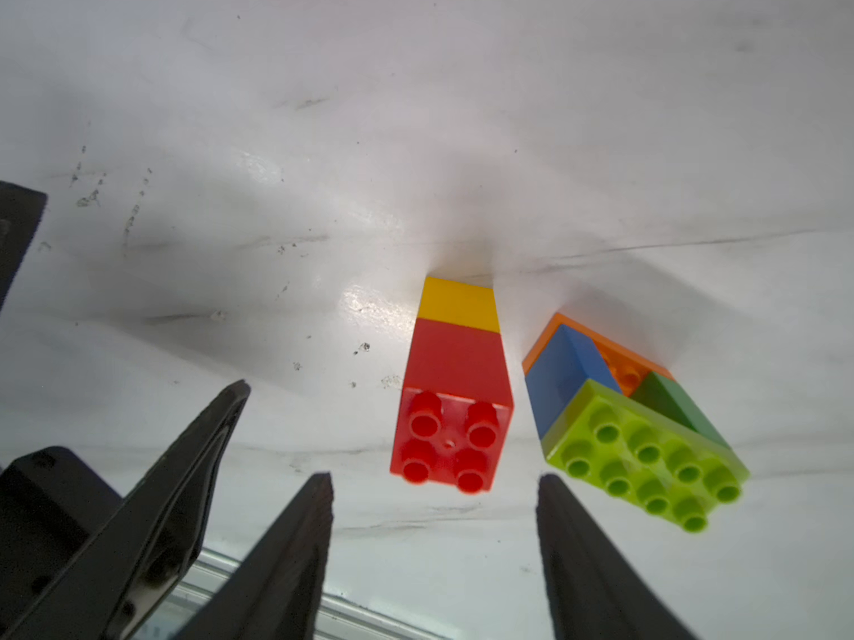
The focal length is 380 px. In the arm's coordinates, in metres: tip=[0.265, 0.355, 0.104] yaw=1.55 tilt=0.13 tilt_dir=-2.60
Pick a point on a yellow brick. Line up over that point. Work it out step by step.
Yellow brick: pixel (455, 303)
Where the gripper would land: (439, 465)
Gap right in the picture: about 0.003 m
Gap up in the picture: about 0.023 m
Picture right, in the arm's axes = (cos(yaw), sin(yaw)) = (cos(1.55), sin(1.55)) = (0.021, 1.000)
Picture up, in the arm's axes = (-sin(yaw), cos(yaw)) = (-1.000, 0.021)
Move = gap right * picture right + gap up * picture up = 0.003 * (0.021, 1.000) + 0.023 * (-1.000, 0.021) = (-0.023, 0.003) m
New position = tip + move = (0.265, 0.355) + (-0.023, 0.003) = (0.242, 0.358) m
Length of the move = sqrt((-0.023)^2 + 0.003^2) = 0.023 m
Already lined up (within 0.02 m)? 0.023 >= 0.02, so no
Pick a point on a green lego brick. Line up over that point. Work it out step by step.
Green lego brick: pixel (617, 446)
Where the gripper would land: (439, 465)
Gap right in the picture: about 0.059 m
Gap up in the picture: about -0.010 m (as if seen from straight overhead; perspective puts the point's pixel above the landing spot)
Picture right, in the arm's axes = (cos(yaw), sin(yaw)) = (cos(1.55), sin(1.55)) = (0.021, 1.000)
Picture up, in the arm's axes = (-sin(yaw), cos(yaw)) = (-1.000, 0.021)
Move = gap right * picture right + gap up * picture up = 0.059 * (0.021, 1.000) + (-0.010) * (-1.000, 0.021) = (0.011, 0.059) m
New position = tip + move = (0.265, 0.355) + (0.011, 0.059) = (0.276, 0.414) m
Length of the move = sqrt(0.011^2 + 0.059^2) = 0.060 m
Already lined up (within 0.02 m)? 0.060 >= 0.02, so no
